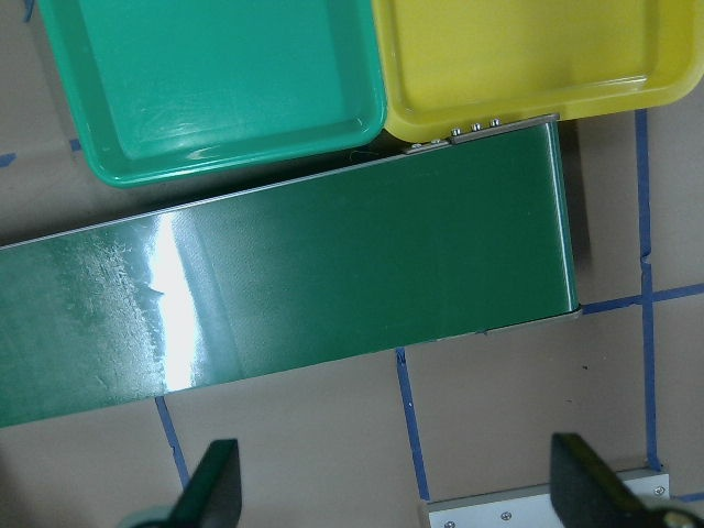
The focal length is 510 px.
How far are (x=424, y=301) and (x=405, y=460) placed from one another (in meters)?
0.212

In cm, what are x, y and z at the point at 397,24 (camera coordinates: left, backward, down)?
(-3.5, -41.4, -19.4)

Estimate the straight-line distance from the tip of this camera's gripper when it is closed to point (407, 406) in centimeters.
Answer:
36.5

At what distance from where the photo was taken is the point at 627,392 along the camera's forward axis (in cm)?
50.8

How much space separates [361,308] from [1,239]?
13.40 inches

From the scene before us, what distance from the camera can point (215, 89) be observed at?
427 millimetres

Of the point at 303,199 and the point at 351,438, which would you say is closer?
the point at 303,199

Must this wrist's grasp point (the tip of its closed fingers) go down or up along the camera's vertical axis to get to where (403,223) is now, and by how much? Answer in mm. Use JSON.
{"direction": "up", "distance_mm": 88}

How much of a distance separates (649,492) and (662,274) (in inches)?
9.47

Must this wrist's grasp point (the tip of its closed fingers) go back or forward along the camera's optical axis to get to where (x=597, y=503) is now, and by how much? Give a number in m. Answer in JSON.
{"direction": "back", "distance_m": 0.043}

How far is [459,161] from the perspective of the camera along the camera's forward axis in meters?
0.379

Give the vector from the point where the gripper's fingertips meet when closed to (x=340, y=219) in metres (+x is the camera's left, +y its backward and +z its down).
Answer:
(0.022, -0.231, -0.092)

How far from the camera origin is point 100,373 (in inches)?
16.74

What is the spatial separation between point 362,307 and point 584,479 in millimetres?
291

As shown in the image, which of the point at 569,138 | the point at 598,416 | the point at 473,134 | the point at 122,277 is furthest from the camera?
the point at 598,416

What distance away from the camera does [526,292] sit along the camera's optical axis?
15.93 inches

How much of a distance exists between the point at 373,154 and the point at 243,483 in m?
0.365

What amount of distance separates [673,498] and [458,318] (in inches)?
14.12

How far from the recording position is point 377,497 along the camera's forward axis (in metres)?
0.544

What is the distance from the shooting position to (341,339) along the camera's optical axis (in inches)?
16.39

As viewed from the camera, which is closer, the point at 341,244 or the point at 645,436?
the point at 341,244

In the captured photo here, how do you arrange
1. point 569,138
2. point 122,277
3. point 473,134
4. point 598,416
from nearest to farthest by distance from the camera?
point 473,134, point 122,277, point 569,138, point 598,416

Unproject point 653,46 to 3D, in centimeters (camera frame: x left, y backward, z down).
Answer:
(-24.4, -41.4, -17.7)

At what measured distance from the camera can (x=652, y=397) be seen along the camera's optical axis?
1.671ft

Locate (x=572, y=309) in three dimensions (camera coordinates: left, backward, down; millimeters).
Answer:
(-174, -409, 36)

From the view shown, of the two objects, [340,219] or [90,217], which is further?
[90,217]

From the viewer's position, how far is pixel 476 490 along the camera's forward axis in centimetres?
54.0
